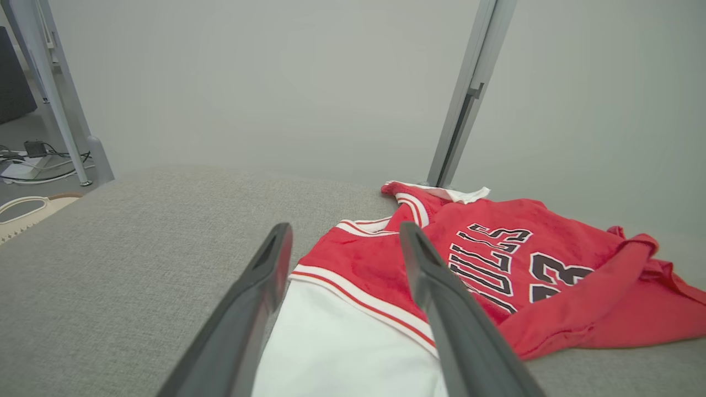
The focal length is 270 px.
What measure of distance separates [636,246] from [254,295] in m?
0.366

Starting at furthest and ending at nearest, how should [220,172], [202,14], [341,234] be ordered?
[202,14] → [220,172] → [341,234]

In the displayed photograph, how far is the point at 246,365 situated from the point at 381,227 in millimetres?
247

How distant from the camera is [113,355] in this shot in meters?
0.170

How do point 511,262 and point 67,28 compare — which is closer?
point 511,262

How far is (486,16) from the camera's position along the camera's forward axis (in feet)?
1.775

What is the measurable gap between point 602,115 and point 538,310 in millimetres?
670

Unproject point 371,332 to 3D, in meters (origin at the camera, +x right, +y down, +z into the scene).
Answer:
(0.012, 0.087, 0.197)

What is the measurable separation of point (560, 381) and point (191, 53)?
834 millimetres

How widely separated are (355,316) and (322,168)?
1.917ft

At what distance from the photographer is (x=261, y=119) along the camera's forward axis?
27.05 inches

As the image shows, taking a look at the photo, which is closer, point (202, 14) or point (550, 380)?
point (550, 380)

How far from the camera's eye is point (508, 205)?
0.369m

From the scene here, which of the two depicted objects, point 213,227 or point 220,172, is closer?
point 213,227

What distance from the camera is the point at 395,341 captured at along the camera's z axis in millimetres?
192

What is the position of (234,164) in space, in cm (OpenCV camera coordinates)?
(-33.8, -13.6, 75.7)

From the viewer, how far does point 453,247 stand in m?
0.293

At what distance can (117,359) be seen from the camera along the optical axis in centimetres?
16.8

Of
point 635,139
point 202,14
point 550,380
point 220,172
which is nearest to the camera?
point 550,380

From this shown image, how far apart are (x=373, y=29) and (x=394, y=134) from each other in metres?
0.234

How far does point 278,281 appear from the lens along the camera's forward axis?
3.34 inches

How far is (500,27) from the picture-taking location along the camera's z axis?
0.548 meters

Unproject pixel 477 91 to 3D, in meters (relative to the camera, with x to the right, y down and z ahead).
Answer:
(0.285, -0.281, 0.619)
